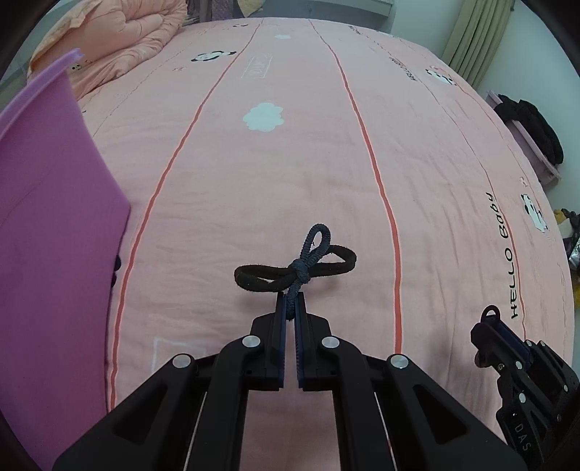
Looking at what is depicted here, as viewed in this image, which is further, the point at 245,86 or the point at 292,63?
the point at 292,63

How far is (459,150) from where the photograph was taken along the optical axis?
0.937ft

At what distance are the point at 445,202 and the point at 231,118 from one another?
31.0 cm

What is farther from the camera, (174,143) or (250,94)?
(250,94)

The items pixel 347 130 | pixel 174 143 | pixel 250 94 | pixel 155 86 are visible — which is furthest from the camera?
pixel 155 86

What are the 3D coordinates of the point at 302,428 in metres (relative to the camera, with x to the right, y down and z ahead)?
(0.009, 0.144, 0.127)

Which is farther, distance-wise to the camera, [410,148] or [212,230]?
[410,148]

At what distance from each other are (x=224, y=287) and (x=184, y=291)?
1.42 inches

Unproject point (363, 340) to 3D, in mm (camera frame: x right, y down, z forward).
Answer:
(59, 79, 161)

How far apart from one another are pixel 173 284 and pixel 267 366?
0.452 ft

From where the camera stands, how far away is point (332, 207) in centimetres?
21.4

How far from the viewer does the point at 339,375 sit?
6.2cm

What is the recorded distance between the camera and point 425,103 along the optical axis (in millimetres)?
353

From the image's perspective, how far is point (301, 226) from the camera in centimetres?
20.2

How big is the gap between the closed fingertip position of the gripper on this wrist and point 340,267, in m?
0.037

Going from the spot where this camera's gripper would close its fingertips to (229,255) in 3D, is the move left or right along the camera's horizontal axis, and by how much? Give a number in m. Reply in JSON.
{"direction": "left", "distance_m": 0.052}

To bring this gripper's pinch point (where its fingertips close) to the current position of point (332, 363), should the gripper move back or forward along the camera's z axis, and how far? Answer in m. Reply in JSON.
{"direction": "back", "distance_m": 0.060}

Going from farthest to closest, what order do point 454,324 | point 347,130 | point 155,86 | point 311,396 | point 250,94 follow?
1. point 155,86
2. point 250,94
3. point 347,130
4. point 454,324
5. point 311,396

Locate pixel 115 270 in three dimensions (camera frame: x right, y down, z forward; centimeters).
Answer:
(-17.6, 2.8, 17.0)

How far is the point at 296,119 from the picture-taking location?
10.97 inches

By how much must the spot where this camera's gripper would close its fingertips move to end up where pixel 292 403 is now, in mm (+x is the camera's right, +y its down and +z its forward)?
(2, 88, 7)

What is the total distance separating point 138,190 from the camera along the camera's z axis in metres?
0.214

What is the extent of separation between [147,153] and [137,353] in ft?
0.818

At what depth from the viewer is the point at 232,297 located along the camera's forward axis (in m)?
0.171

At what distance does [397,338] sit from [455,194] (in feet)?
0.698

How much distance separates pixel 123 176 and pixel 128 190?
0.035 meters

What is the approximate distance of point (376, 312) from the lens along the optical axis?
6.74 inches
